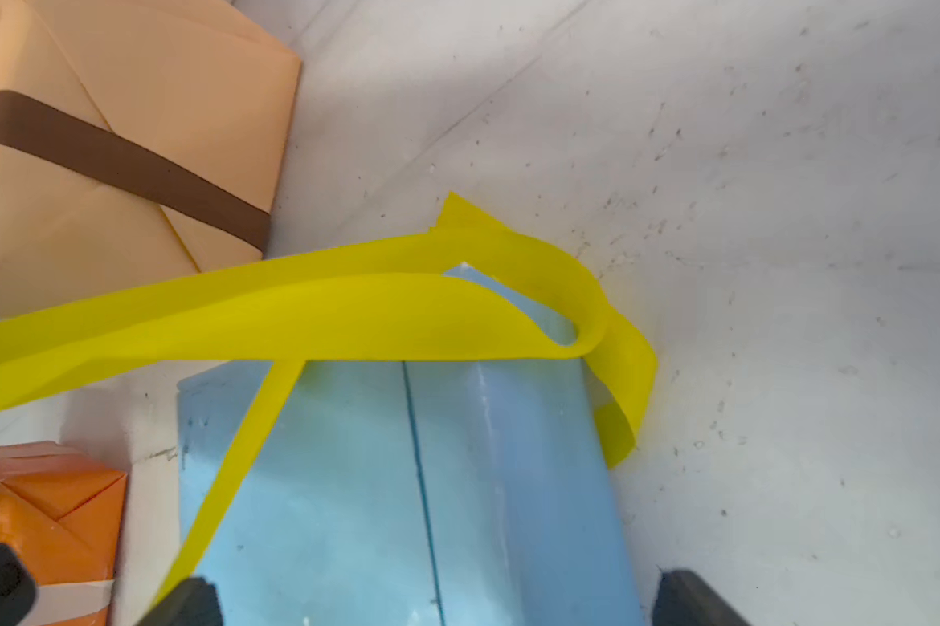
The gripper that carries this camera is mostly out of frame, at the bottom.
the yellow ribbon at pixel (337, 300) height off gripper centerline, wrist view ... 3.4 centimeters up.
the yellow ribbon at pixel (337, 300) left/right of gripper ... Left.
the light blue box at pixel (378, 535) horizontal offset from tool tip ... 1.4 centimeters left.
end effector to the yellow ribbon at pixel (337, 300) axial ... 4.3 centimeters.
